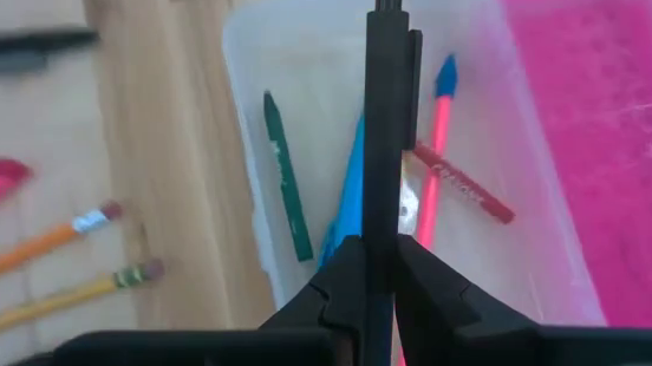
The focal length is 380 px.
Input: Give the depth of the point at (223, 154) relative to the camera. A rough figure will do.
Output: Its depth is about 0.20 meters.
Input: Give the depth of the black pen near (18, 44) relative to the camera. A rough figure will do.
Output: Its depth is about 0.20 meters.
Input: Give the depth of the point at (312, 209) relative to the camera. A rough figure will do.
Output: Its depth is about 0.19 meters.
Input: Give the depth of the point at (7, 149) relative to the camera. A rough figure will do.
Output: Its depth is about 0.19 meters.
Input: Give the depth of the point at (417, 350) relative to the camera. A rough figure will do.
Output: Its depth is about 0.07 meters.
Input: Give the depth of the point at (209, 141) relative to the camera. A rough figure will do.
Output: Its depth is about 0.20 meters.
